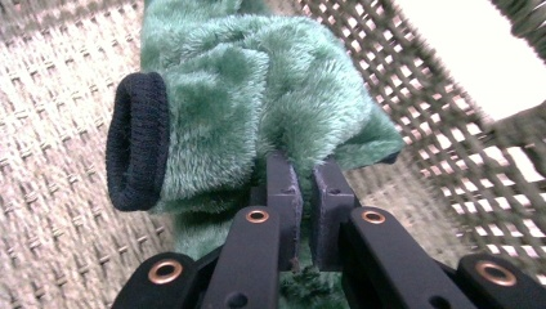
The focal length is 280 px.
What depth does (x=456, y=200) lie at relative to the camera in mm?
172

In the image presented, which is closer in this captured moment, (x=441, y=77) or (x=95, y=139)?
(x=441, y=77)

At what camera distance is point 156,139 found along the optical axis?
96 millimetres

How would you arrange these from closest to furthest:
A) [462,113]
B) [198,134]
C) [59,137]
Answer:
[198,134] < [462,113] < [59,137]

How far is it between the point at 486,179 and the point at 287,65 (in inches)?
4.91

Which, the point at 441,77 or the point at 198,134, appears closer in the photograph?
the point at 198,134

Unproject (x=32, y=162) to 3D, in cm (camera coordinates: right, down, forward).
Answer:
(-14.0, 0.5, 16.2)

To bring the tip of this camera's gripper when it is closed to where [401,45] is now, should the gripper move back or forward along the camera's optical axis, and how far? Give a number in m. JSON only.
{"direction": "forward", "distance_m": 0.037}

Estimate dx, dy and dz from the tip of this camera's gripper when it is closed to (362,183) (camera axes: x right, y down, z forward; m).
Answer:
(0.049, 0.011, 0.070)

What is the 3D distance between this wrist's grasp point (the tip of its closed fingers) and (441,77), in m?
0.092

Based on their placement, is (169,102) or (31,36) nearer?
(169,102)

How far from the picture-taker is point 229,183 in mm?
102

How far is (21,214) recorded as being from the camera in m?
0.153

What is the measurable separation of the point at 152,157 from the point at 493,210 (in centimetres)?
17.4

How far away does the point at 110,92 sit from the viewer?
18.0 centimetres

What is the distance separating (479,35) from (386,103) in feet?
0.438

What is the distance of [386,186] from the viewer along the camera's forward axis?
18.5 cm

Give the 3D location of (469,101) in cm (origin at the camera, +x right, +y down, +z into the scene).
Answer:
(9.5, -2.6, 13.4)

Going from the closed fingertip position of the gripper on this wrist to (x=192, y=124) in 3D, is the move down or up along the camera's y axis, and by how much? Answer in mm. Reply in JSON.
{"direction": "up", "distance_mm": 18}

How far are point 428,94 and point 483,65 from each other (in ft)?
0.405

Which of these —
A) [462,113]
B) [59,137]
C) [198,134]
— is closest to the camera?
[198,134]

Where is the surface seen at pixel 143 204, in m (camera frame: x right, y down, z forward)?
(-0.046, 0.017, 0.098)

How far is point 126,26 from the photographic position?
194 millimetres

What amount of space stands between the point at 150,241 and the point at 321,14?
18.7 cm

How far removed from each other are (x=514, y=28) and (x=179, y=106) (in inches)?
4.81

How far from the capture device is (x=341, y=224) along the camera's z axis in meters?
0.078

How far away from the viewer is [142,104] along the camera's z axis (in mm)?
95
